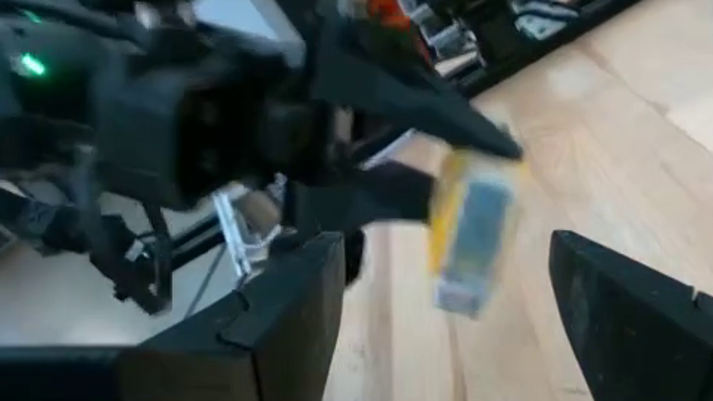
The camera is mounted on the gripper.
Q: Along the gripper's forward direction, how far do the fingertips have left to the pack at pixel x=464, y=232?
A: 4 cm
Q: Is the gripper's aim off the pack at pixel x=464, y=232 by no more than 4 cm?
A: yes
